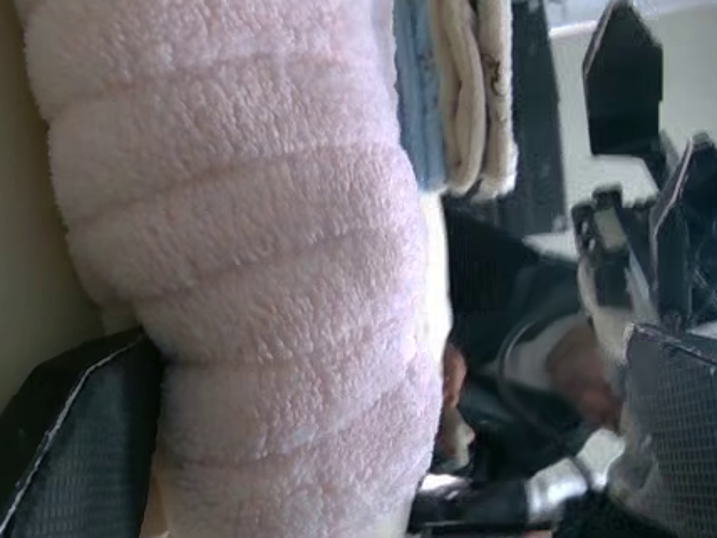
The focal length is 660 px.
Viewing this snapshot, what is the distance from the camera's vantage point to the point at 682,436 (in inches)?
3.37

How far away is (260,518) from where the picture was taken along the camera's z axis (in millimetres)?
87

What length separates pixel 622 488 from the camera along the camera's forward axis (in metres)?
0.352

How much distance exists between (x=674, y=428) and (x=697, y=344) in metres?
0.012

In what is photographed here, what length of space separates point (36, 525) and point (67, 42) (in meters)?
0.052

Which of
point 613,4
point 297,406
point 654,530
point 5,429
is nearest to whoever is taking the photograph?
point 5,429

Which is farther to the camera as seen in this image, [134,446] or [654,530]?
[654,530]

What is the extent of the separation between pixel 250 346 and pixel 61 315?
0.025 m

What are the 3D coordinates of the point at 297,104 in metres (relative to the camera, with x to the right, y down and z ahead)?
(-0.008, -0.021, 0.085)

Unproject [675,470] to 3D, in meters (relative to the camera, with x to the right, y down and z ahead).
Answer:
(0.042, 0.027, 0.087)

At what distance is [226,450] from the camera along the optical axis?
0.085 metres

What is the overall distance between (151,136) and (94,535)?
0.045 meters

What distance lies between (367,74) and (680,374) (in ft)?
0.191

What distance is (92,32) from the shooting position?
0.074 m

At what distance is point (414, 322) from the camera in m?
0.097

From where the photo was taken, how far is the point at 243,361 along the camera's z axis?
3.22 inches

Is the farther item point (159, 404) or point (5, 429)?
point (159, 404)

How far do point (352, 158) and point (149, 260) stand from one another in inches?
1.17

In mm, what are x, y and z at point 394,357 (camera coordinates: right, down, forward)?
(5, 13, 94)

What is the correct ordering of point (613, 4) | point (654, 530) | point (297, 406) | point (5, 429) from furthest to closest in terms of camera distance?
point (654, 530) > point (613, 4) > point (297, 406) > point (5, 429)

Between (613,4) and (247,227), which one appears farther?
(613,4)

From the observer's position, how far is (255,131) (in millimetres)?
81

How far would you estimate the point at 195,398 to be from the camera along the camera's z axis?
0.084 meters
